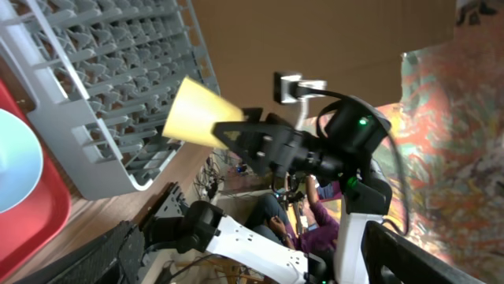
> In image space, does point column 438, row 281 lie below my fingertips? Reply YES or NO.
YES
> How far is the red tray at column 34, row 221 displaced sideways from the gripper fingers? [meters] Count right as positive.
-0.289
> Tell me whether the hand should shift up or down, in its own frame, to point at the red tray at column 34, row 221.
down
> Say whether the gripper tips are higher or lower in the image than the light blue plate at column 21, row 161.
lower
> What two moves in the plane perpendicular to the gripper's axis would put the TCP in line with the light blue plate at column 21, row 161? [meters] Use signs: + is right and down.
[-0.279, 0.082]
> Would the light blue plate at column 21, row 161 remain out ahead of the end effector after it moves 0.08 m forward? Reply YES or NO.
YES
